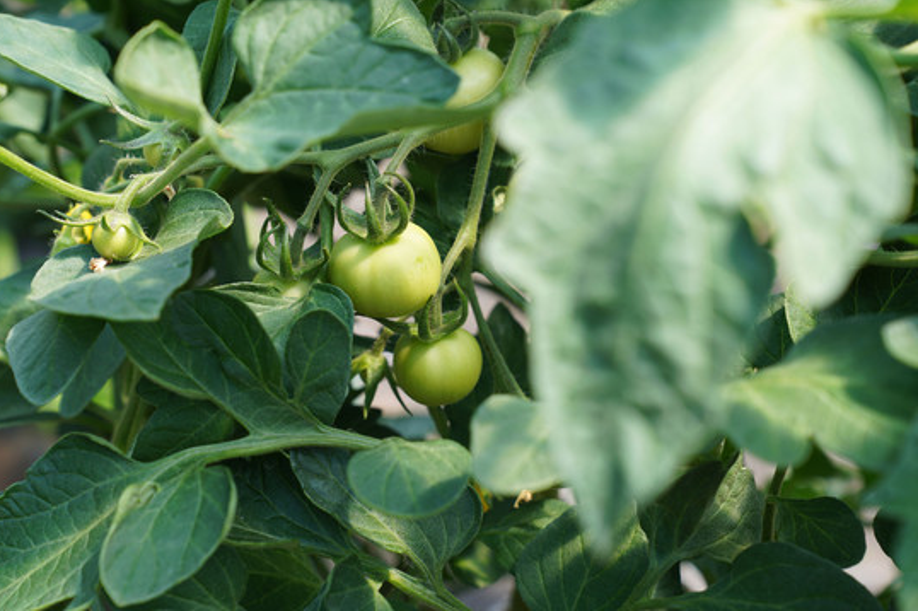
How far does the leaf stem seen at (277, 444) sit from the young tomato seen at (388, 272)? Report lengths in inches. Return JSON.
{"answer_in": 2.1}

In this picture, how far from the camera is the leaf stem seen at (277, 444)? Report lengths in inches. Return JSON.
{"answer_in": 14.5}

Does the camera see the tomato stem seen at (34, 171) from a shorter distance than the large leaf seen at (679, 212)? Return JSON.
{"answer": false}

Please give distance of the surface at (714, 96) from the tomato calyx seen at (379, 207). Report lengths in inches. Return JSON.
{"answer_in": 4.9}

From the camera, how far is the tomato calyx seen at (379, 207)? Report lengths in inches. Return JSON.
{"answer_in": 14.8}

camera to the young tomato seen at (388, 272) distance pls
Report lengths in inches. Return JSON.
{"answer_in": 14.6}

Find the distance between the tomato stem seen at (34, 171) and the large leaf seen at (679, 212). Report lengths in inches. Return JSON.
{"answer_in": 7.5}

